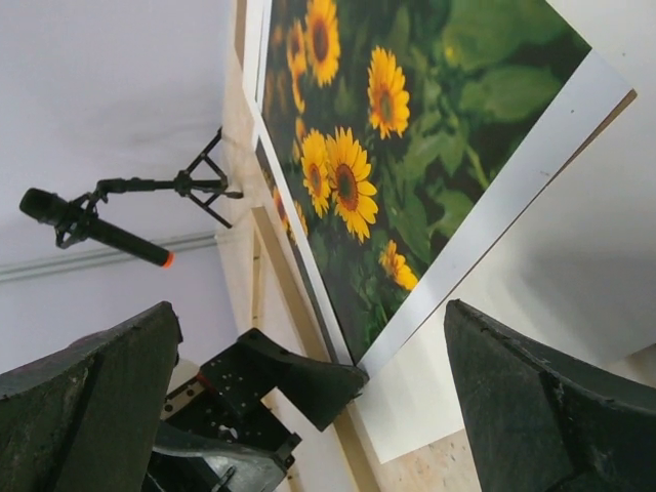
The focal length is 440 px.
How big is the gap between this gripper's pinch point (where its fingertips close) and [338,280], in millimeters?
175

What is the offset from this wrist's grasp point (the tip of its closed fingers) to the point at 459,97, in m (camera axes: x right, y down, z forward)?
(0.055, -0.077, 0.018)

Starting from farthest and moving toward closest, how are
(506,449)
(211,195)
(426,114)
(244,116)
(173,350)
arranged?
(211,195) → (244,116) → (426,114) → (173,350) → (506,449)

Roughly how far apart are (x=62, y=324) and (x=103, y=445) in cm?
100.7

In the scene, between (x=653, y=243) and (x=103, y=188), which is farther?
(x=103, y=188)

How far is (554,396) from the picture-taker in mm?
81

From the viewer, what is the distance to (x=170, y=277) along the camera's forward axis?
104.4cm

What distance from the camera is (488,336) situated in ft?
0.37

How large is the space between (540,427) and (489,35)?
0.12 meters

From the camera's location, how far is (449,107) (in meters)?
0.17

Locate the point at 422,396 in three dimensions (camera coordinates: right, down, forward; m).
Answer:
(0.051, 0.081, 0.237)

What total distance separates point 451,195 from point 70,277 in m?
1.03

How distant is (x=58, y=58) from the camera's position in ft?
1.74

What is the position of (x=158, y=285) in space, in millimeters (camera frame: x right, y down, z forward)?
(-398, 92, 1029)

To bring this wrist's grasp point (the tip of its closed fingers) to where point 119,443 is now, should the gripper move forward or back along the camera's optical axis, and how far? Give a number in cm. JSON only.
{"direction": "back", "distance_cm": 4.7}

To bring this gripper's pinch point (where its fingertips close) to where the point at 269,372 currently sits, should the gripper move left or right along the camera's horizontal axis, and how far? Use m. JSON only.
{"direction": "left", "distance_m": 0.042}

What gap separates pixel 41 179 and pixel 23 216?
12.4 cm

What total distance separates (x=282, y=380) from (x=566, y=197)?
0.27 meters

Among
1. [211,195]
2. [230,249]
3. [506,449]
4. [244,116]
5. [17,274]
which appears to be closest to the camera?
[506,449]

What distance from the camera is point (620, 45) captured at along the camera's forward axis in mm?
109

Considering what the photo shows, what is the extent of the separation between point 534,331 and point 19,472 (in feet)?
0.48

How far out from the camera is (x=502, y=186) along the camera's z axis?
155 mm

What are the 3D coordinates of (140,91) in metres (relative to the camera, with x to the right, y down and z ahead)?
(-0.264, -0.218, 0.620)

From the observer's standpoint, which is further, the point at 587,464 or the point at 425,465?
the point at 425,465

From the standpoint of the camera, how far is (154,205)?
2.903 feet

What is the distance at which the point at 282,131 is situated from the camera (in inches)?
15.40

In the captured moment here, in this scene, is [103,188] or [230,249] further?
[230,249]
